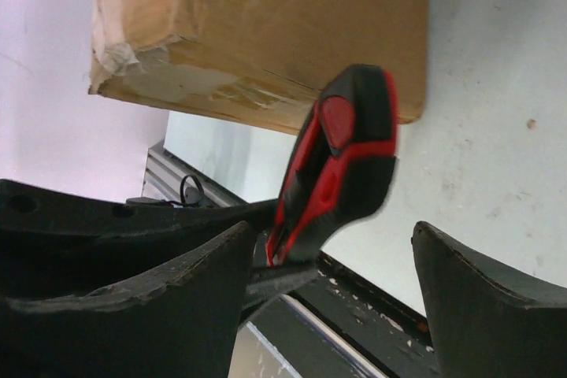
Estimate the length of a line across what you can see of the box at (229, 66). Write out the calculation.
Physical size ≈ 23.1 cm
Endpoints: (91, 66), (424, 66)
Size in pixels = 424 − 91 = 333 px
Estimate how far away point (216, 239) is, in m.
0.123
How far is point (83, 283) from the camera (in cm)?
13.8
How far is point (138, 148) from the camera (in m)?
0.685
